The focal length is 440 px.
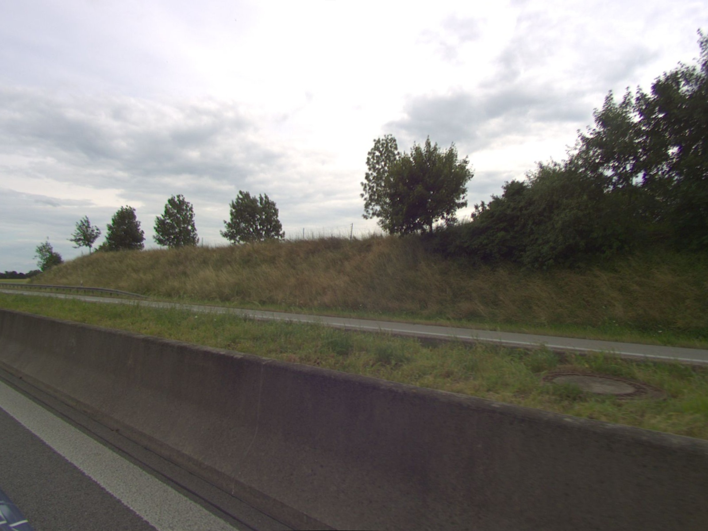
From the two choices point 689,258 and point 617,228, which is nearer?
point 689,258

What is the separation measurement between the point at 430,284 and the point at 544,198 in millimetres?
6638

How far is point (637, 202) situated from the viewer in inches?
776

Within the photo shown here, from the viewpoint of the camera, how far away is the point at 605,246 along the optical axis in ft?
63.3

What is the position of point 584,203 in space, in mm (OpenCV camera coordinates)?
(9430, -2455, 18567)

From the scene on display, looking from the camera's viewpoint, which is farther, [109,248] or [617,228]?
[109,248]

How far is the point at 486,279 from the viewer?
21.8 meters

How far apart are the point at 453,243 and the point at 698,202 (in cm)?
1020

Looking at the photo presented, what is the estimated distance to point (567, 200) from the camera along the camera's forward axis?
18.3 m

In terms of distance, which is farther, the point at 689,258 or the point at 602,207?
the point at 602,207

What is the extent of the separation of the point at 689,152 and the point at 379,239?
17.7 m

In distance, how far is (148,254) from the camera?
50509 millimetres

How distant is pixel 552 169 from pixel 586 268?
16.8 feet

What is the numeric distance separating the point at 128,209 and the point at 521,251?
6175cm

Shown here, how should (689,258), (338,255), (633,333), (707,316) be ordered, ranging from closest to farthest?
(633,333) < (707,316) < (689,258) < (338,255)

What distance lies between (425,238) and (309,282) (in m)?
7.71

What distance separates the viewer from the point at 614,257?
758 inches

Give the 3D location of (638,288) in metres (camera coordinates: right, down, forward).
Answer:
(10.76, 0.86, 17.30)

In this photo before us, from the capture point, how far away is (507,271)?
21.6 metres

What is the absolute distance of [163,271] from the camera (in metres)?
42.2

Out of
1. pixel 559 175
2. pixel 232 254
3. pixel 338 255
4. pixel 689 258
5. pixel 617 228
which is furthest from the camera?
pixel 232 254

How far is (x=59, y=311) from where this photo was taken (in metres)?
7.36

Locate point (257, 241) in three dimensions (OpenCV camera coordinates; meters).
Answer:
(-10.36, -2.52, 46.94)
